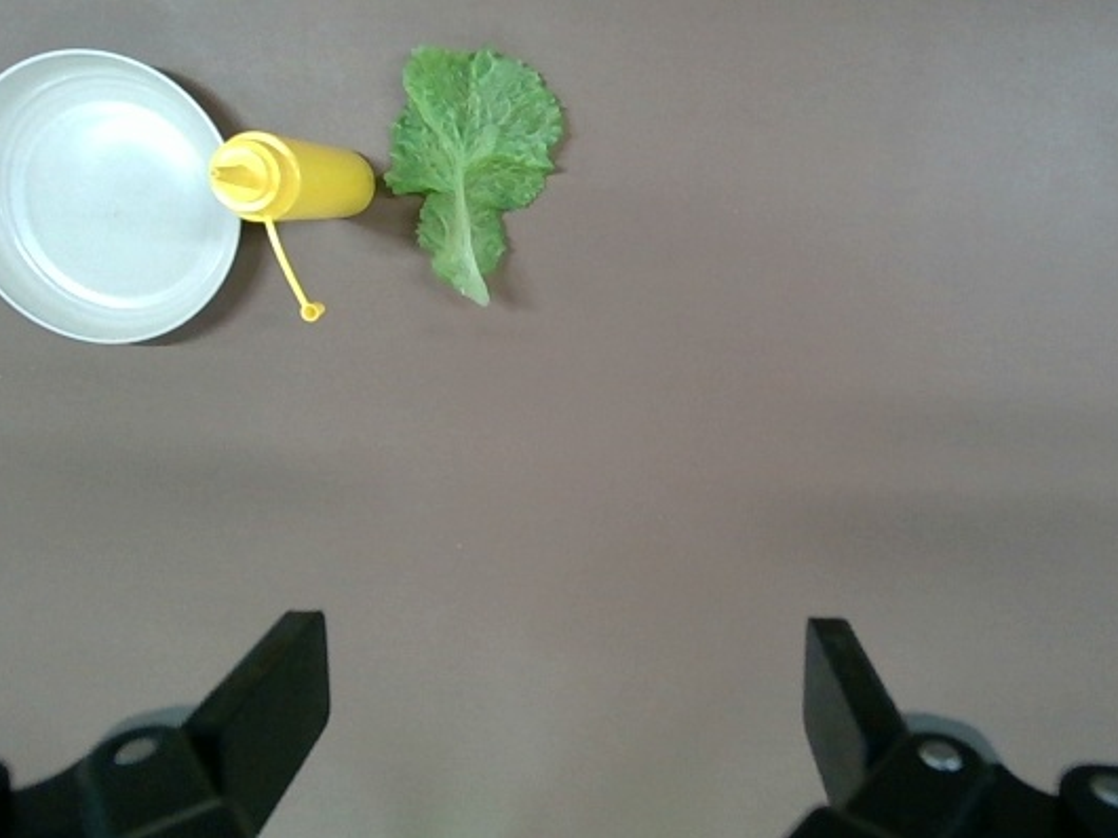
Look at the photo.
If the frame stays fixed, which way must the picture move to put the yellow squeeze bottle @ 268,178 in the centre, left or right?
right

A robot computes the horizontal offset from the yellow squeeze bottle @ 268,178 to the green lettuce leaf @ 479,125 in image pixels, with x increasing rightward. Is that offset negative or positive?
positive

